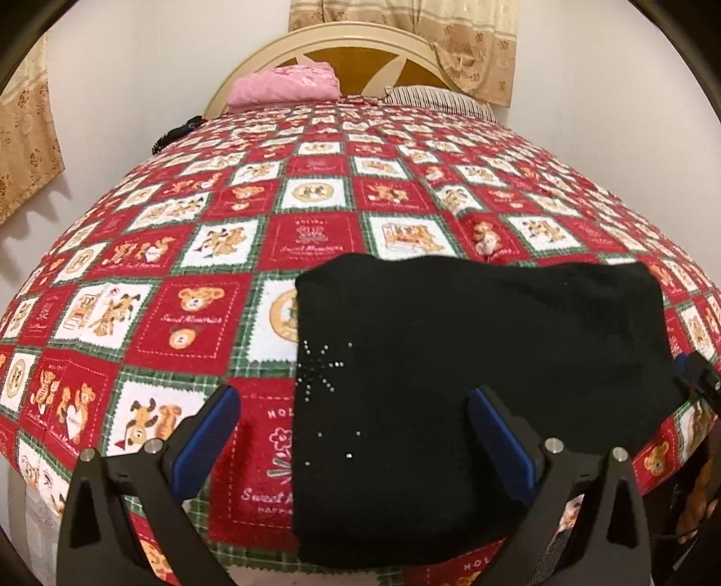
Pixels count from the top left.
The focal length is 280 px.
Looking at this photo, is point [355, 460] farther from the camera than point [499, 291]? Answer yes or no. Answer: no
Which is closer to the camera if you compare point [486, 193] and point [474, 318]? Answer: point [474, 318]
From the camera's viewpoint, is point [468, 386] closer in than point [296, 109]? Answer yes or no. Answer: yes
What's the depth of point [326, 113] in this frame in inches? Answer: about 31.3 inches
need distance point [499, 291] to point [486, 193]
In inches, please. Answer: about 10.6 inches
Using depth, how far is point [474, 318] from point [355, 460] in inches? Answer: about 3.7 inches
